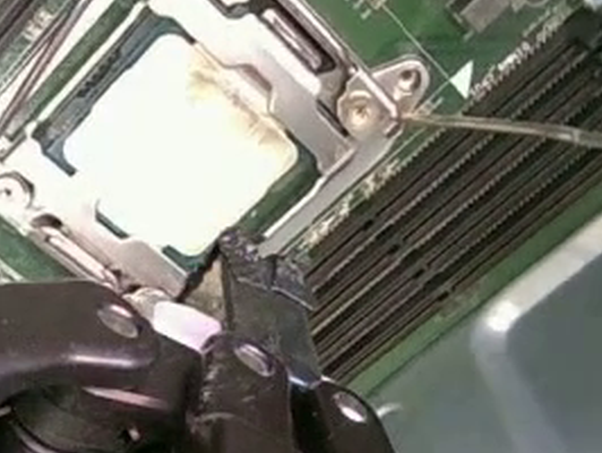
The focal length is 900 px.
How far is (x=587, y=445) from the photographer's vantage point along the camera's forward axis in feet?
0.66

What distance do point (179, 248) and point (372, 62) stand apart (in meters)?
0.06

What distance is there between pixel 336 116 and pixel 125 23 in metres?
0.05

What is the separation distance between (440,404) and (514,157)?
0.07m

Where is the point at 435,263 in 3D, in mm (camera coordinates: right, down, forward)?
(34, 10, 239)

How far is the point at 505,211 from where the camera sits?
0.770ft

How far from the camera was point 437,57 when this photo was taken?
0.22m

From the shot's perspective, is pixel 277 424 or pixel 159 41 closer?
pixel 277 424

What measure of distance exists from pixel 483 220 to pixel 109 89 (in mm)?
98

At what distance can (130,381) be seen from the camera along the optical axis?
108 mm

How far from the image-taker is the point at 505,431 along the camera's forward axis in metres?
0.22

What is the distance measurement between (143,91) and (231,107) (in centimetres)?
2.0

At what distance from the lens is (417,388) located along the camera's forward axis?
0.810 feet

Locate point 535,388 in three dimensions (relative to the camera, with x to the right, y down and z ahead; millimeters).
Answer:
(56, 39, 222)

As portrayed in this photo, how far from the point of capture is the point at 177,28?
0.647 ft

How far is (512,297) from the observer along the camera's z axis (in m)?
0.25

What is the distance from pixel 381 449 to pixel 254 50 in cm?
10.8

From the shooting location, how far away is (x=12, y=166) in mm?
204

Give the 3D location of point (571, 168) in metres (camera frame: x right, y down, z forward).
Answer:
(0.065, -0.013, 0.233)

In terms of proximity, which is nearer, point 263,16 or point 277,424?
point 277,424
